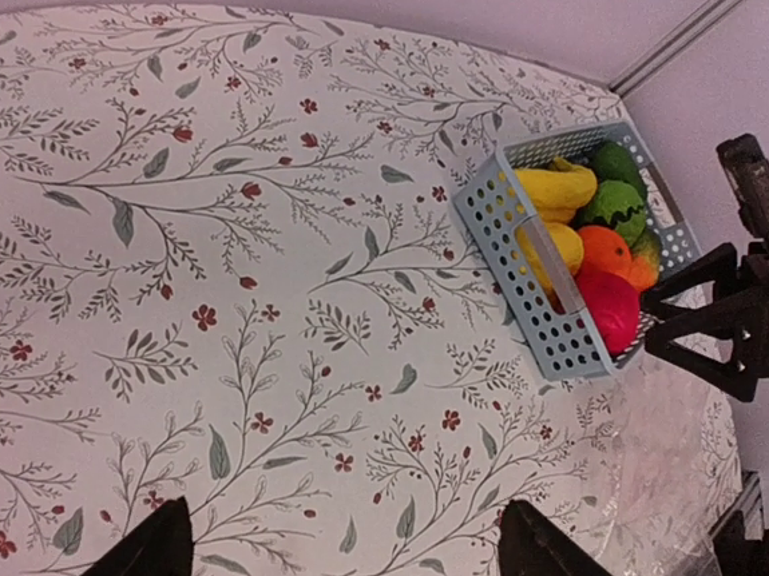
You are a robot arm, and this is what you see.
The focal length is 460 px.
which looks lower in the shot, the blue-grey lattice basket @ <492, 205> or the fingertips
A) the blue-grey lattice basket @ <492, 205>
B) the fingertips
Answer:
B)
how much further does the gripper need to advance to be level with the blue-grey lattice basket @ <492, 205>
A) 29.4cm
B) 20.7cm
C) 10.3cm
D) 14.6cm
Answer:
A)
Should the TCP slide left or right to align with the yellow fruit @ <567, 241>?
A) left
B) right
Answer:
B)
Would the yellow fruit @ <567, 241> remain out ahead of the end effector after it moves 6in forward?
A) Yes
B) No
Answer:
A)
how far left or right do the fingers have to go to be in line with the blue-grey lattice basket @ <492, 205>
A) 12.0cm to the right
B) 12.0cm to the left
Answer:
A)
